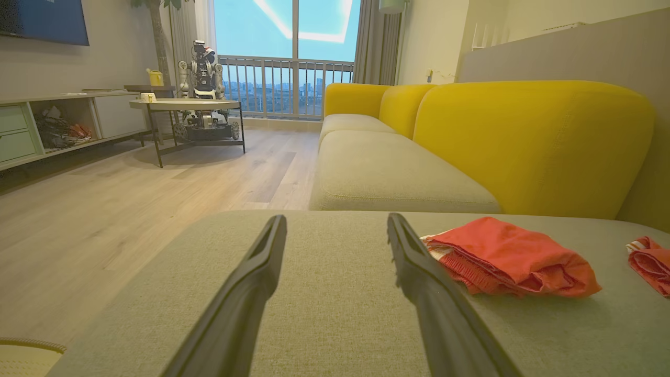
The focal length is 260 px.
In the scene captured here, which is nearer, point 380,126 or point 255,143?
point 380,126

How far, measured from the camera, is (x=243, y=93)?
3.964 metres

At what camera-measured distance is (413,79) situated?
2749mm

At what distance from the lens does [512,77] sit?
4.074 ft

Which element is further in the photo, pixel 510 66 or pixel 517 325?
pixel 510 66

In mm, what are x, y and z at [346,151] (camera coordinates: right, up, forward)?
(49, 205, 1086)

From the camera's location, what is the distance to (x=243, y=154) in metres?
2.422

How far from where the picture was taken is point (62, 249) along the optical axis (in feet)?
3.119

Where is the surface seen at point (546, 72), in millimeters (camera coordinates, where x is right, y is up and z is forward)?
(884, 532, 1029)

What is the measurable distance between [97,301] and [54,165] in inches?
74.59

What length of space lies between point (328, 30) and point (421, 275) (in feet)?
14.233

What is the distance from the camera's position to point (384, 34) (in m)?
3.427

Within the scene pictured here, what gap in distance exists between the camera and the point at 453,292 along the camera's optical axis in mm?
68

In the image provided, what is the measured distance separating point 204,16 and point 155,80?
4.967ft

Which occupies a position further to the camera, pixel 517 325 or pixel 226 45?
pixel 226 45

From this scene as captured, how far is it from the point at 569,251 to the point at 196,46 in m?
3.177

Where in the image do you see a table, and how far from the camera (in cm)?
(182,104), 182.3 cm

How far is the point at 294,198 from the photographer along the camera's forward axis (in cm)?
152.9
